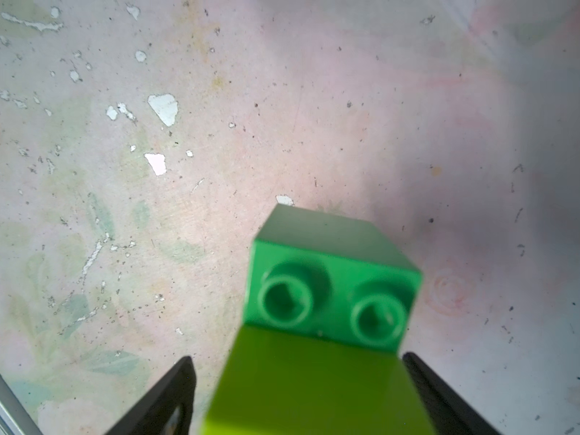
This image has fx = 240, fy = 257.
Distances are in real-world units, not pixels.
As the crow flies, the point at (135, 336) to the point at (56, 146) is 15.1 centimetres.
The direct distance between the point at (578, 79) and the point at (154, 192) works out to 29.3 centimetres.
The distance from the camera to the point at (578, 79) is 15.6 centimetres.
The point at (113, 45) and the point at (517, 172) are 28.4 centimetres apart.
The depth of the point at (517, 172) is 16.9 centimetres.
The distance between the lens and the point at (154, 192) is 18.3 centimetres.
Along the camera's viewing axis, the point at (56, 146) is 18.0 centimetres out.
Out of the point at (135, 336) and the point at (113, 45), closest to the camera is the point at (113, 45).
